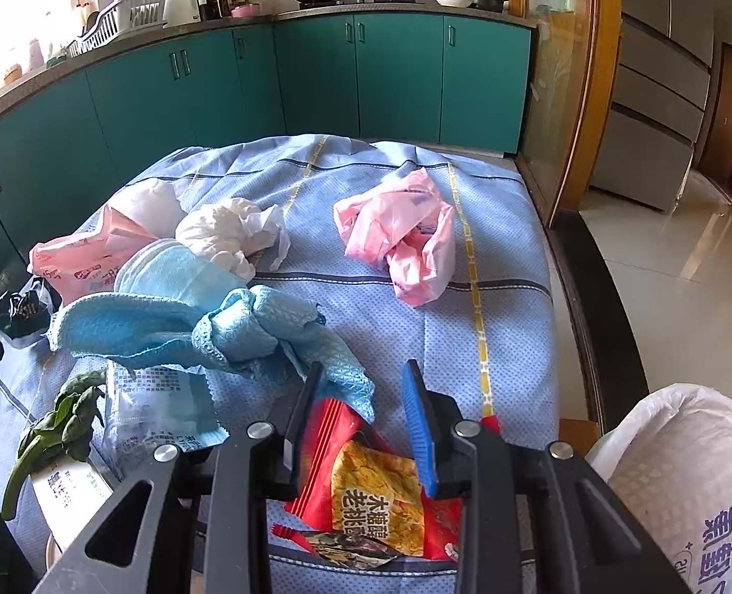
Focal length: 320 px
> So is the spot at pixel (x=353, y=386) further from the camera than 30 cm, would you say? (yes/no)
No
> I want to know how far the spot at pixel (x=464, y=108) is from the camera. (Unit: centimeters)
The spot at pixel (x=464, y=108) sits about 131.0 cm away.
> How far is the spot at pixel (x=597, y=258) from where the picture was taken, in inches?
Estimated at 36.5 in.
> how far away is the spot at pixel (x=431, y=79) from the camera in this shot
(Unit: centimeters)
Estimated at 123.4 cm.
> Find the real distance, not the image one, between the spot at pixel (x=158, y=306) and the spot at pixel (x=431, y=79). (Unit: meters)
Looks like 1.573 m.
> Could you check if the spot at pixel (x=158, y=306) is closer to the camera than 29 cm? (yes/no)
Yes
